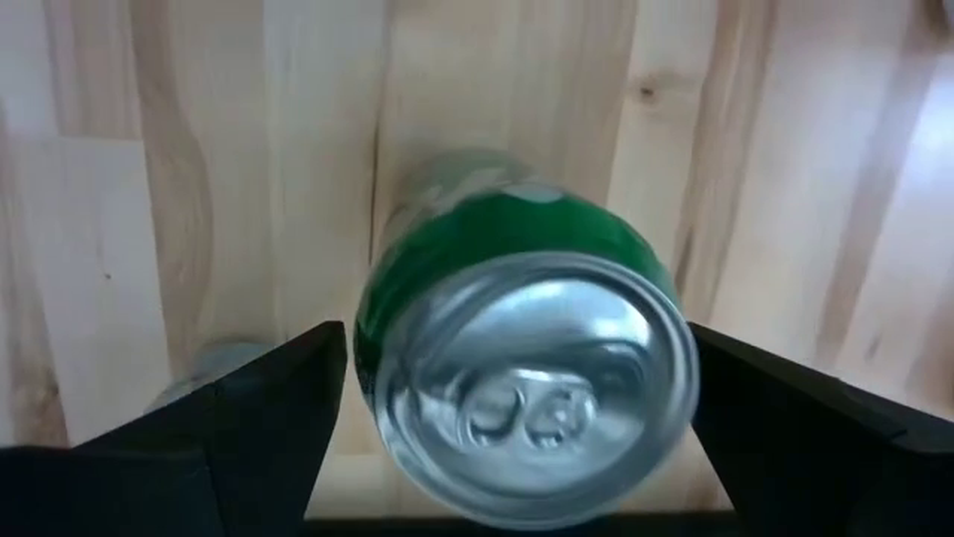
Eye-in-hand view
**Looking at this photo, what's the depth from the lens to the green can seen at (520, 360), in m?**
0.076

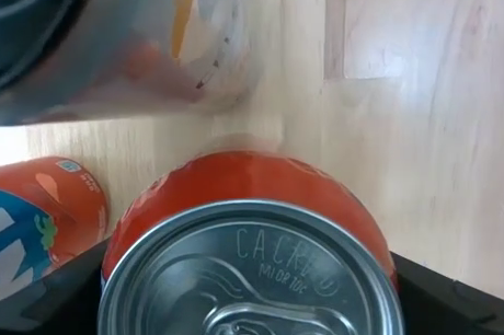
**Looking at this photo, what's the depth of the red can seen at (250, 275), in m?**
0.072

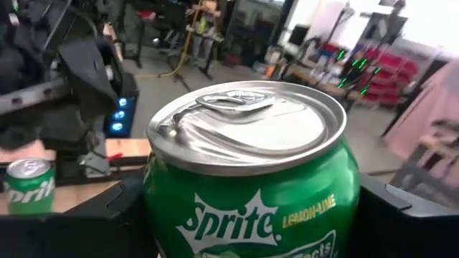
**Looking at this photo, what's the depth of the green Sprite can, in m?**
0.055

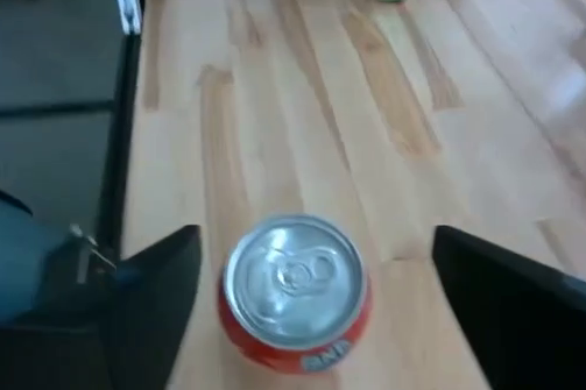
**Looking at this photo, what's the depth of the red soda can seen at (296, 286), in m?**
0.145

